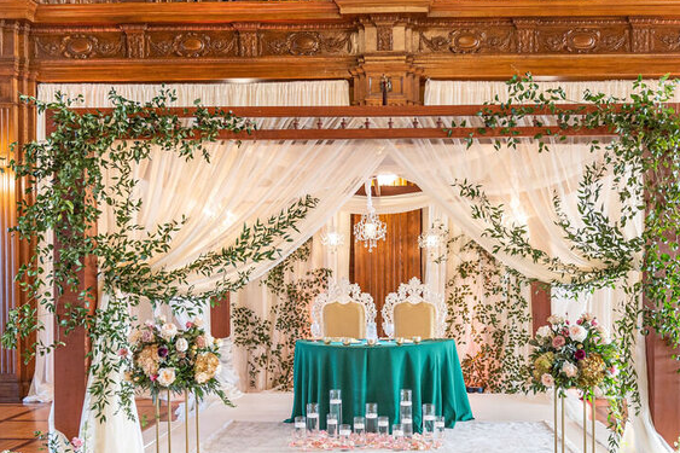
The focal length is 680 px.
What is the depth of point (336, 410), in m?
5.008
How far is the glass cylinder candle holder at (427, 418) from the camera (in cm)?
479.3
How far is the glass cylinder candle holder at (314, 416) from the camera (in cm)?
494.9
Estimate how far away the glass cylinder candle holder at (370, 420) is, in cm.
519.1
